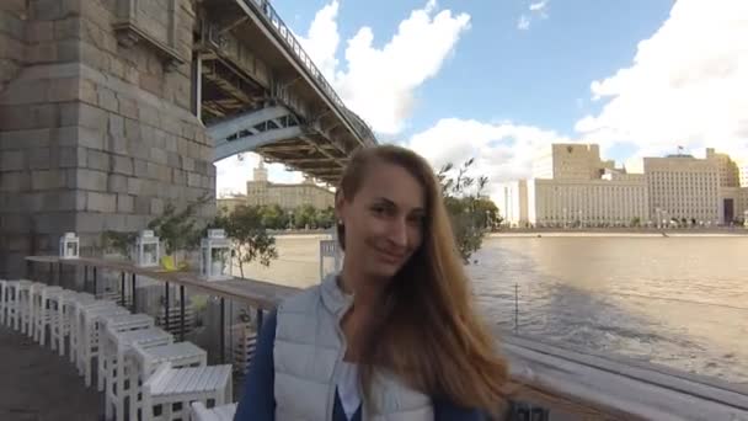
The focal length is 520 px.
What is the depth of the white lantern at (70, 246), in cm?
632.8
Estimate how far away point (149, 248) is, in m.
5.078
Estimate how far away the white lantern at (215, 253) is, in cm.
360.2
